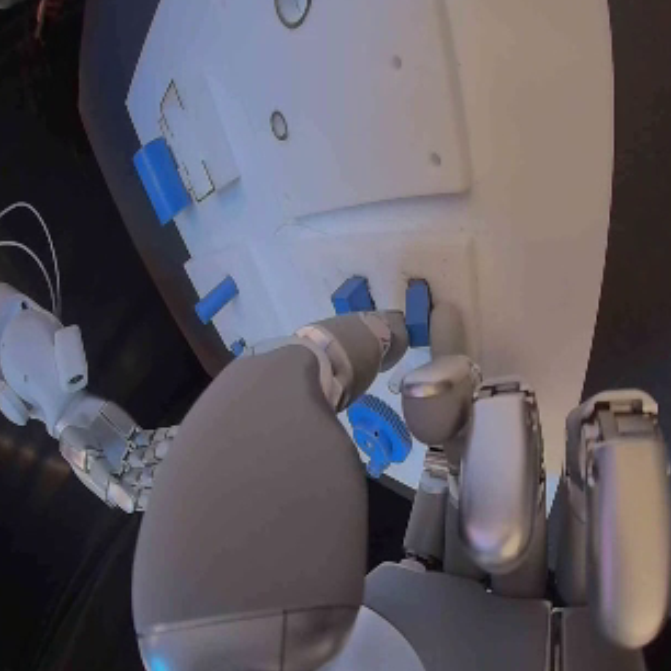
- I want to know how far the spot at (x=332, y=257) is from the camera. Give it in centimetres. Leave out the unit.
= 17.0
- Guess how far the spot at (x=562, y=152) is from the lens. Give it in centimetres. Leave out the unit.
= 7.3
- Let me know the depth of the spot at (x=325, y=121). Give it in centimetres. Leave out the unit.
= 12.4
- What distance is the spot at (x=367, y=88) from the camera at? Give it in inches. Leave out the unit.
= 4.1
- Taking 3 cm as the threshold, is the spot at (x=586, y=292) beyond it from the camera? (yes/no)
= Yes.
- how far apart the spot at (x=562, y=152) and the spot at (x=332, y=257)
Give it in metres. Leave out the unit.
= 0.122
